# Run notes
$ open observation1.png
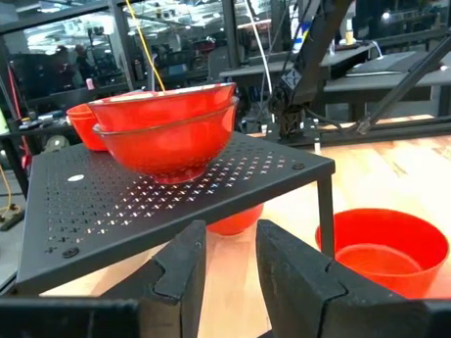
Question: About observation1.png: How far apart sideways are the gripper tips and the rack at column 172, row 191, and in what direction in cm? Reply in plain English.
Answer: For the rack at column 172, row 191: 3.5 cm to the left.

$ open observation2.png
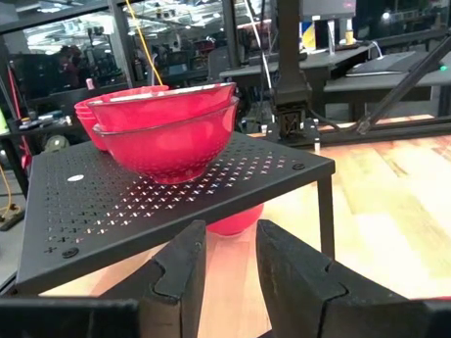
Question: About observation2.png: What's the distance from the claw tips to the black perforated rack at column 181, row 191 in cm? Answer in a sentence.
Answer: The gap is 14.1 cm.

